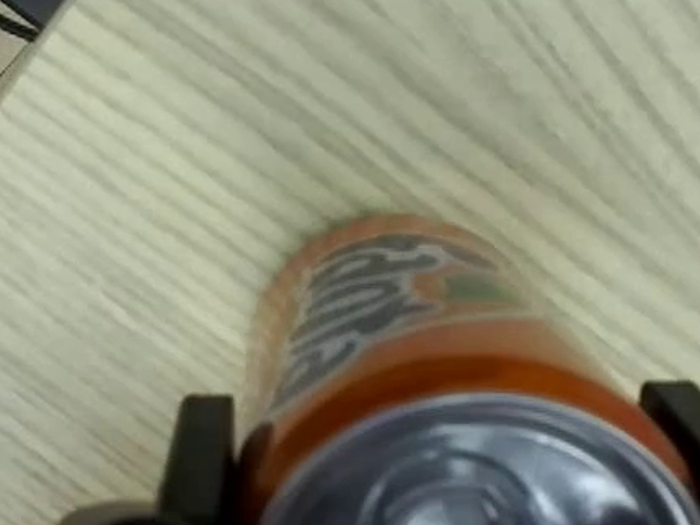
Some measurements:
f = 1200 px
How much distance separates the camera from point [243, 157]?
Looks like 0.233 m.
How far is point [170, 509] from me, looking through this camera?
Its depth is about 0.129 m.
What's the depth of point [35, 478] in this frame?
I'd say 0.246 m.
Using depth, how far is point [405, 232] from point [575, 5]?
They're about 0.052 m apart.
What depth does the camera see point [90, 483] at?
Somewhere near 0.246 m.
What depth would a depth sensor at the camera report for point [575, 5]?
About 0.228 m from the camera.
